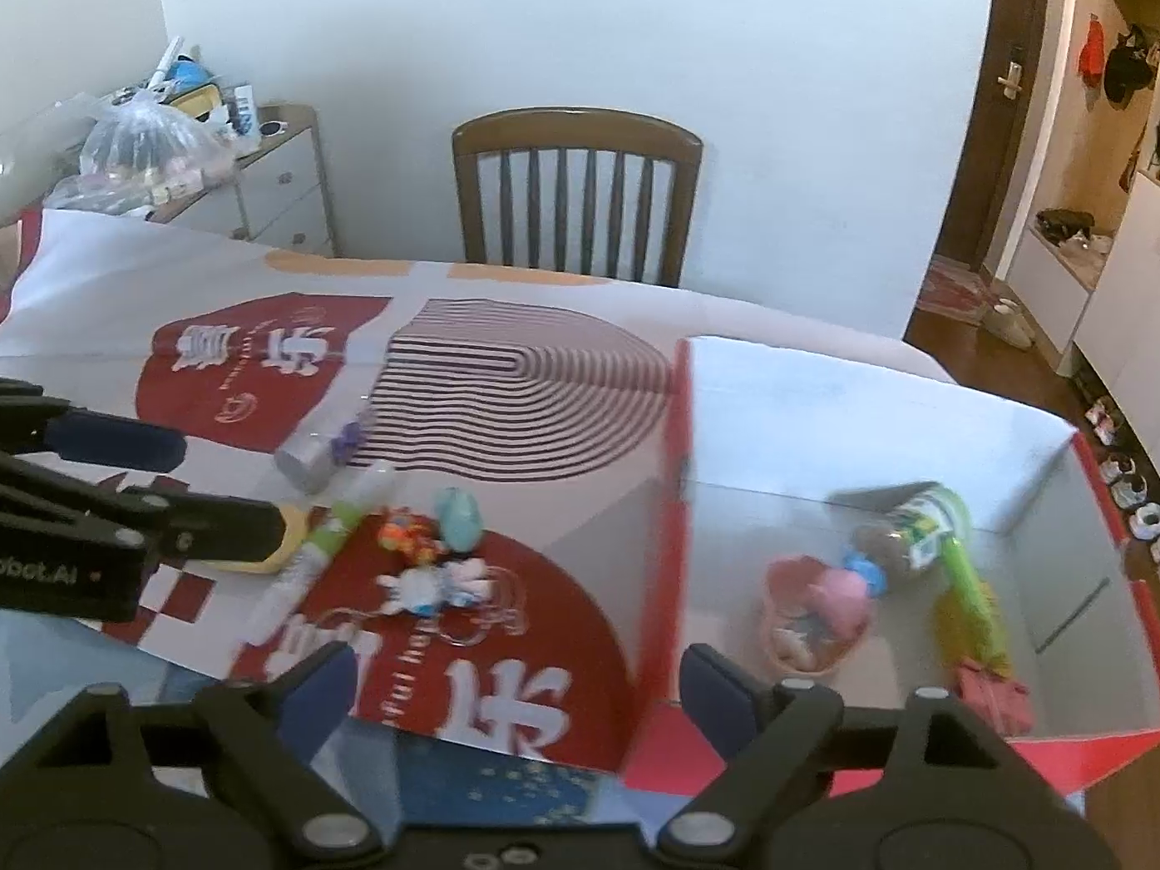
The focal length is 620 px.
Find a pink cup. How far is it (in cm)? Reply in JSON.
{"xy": [808, 615], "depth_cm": 29.8}
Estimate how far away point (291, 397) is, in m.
0.459
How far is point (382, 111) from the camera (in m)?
1.032
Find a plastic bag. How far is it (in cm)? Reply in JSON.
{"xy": [150, 139], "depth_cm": 69.6}
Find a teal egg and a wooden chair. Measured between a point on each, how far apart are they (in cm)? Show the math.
Teal egg: pixel (461, 517), depth: about 34.3 cm
Wooden chair: pixel (588, 210), depth: about 112.6 cm
Offset across the image: about 61.9 cm
Depth offset = 112.6 - 34.3 = 78.3 cm
Straight-line distance = sqrt(offset across the image^2 + depth offset^2) = sqrt(61.9^2 + 78.3^2) = 99.8 cm
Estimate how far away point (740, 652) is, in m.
0.315
